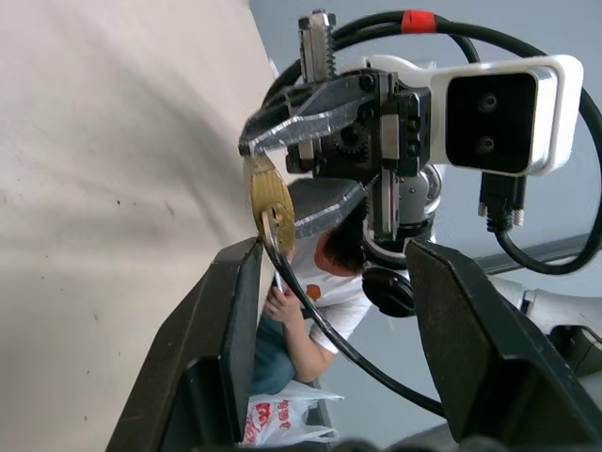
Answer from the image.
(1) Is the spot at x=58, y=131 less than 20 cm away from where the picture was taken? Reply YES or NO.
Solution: YES.
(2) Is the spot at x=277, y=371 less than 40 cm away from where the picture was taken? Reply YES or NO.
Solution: NO.
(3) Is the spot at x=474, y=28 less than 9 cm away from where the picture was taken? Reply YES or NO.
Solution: NO.
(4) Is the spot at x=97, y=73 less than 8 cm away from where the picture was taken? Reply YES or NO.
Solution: NO.
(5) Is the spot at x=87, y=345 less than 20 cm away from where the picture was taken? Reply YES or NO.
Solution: YES.
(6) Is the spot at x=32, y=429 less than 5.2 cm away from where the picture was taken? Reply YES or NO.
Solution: NO.
